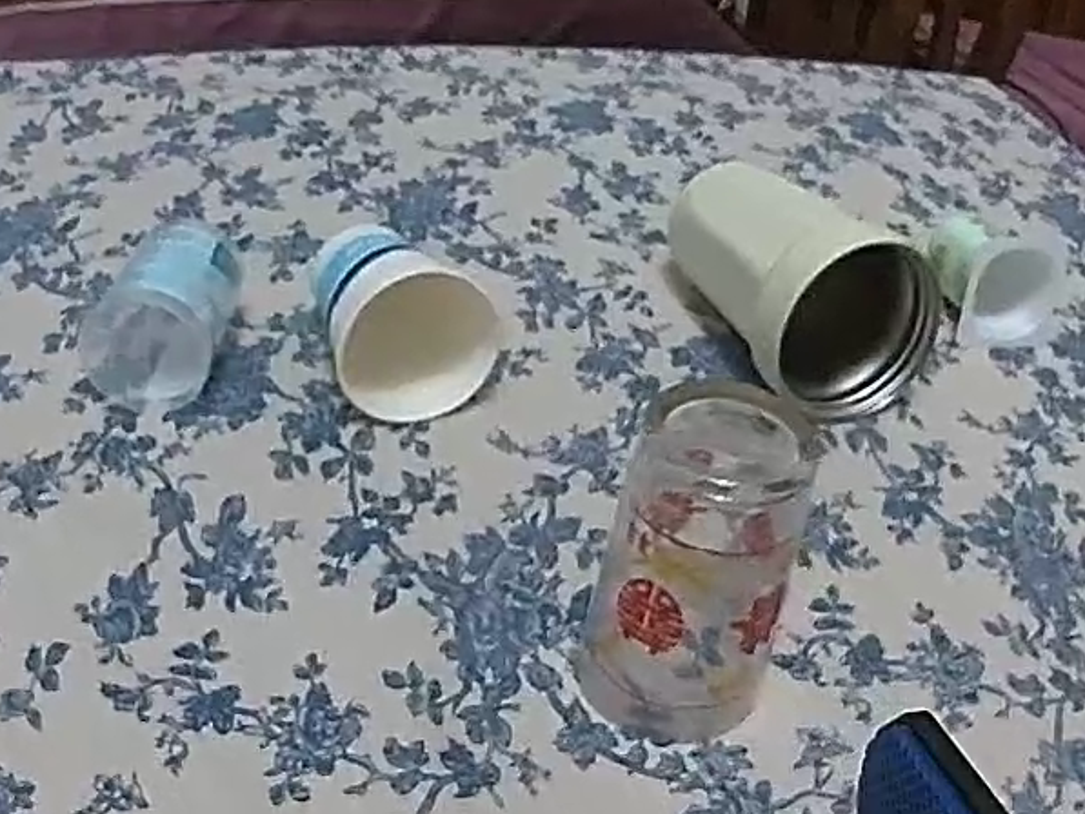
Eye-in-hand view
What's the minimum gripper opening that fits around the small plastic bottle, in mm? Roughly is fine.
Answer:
53
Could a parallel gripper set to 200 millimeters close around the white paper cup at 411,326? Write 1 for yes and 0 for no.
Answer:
1
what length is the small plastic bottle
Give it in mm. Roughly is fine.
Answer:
89
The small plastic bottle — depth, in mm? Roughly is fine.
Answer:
474
